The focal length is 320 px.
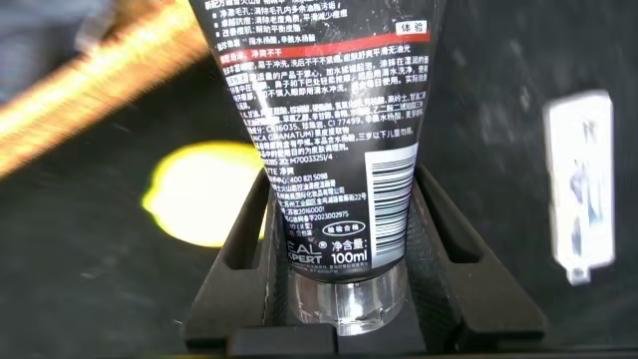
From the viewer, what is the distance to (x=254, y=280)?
0.075m

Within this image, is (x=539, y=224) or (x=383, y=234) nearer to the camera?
(x=383, y=234)

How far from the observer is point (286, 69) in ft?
0.246

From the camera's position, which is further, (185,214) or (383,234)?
(185,214)

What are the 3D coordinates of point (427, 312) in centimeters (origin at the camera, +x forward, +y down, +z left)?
(8.6, 3.6, -3.1)

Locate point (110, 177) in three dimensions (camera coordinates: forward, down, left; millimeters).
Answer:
(229, -1, 145)

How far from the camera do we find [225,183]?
177 millimetres

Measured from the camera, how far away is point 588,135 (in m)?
0.220

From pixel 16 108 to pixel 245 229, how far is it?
0.145 m

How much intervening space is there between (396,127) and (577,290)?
0.282 m

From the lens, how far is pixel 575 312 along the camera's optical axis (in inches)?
10.38

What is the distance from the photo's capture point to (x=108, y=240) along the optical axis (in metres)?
0.242

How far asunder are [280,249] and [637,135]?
280 mm

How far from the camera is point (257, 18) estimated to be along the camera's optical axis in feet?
0.233

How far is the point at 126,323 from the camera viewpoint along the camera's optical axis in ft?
0.856

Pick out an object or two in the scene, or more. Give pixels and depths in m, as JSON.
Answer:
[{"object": "lemon", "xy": [204, 195], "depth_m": 0.178}]

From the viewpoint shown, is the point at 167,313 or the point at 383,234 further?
the point at 167,313

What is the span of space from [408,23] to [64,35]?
0.186 m
